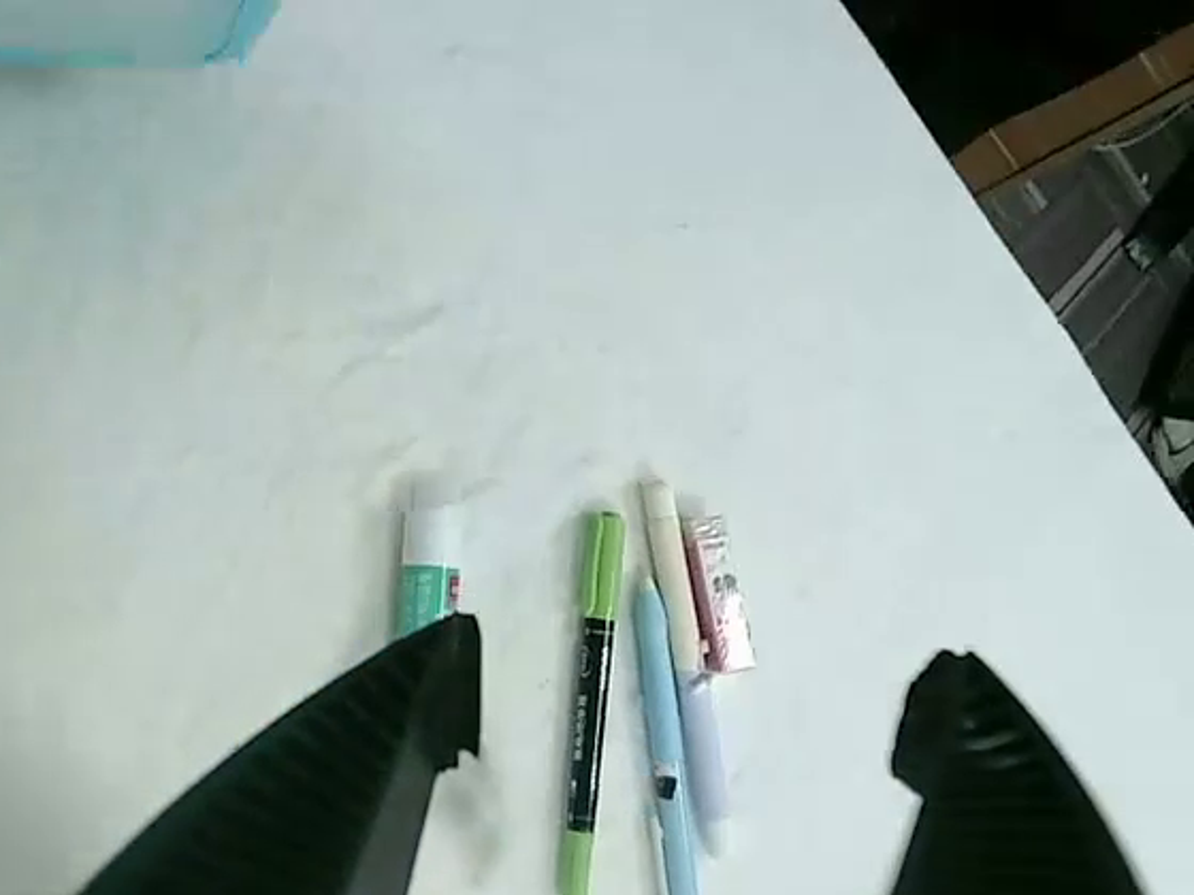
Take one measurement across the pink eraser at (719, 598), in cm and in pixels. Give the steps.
Physical size ~ 5.9 cm
Edge pixels: (704, 514), (732, 671)
Apparent size = sqrt((732 - 704)**2 + (671 - 514)**2) = 159 px
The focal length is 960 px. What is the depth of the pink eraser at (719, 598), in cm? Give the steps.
Distance from the camera = focal length * physical size / apparent size = 960 * 5.9 / 159 = 35.6 cm
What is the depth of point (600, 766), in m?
0.34
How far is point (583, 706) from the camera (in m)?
0.34
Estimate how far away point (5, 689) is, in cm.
27.7
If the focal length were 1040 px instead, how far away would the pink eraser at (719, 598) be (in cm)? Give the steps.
Distance from the camera = focal length * physical size / apparent size = 1040 * 5.9 / 159 = 38.6 cm
